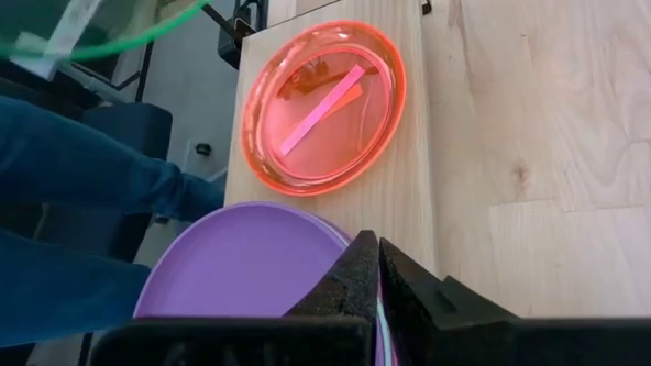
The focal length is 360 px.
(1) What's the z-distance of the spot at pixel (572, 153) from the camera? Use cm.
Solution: 24.7
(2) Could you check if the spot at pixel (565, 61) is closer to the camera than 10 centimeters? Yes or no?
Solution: No.
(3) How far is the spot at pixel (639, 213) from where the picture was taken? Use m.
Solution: 0.219
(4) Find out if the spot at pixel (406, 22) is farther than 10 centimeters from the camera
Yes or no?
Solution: Yes.
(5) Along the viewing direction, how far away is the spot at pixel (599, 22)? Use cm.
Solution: 26.0
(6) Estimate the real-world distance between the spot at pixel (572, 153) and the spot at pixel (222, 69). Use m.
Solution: 1.598
